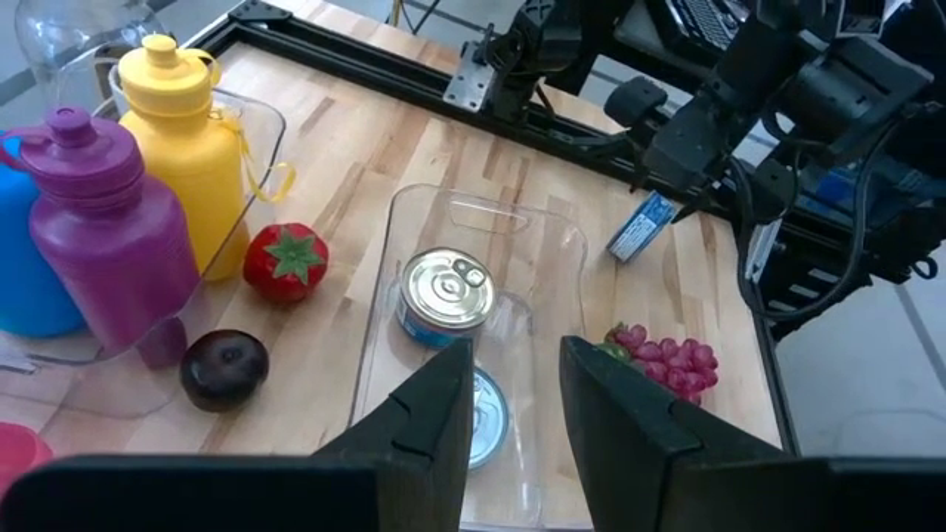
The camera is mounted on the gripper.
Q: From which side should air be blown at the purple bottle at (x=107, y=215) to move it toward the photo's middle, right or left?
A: left
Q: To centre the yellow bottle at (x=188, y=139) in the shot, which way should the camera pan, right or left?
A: left
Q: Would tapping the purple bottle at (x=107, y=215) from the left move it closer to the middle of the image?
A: yes
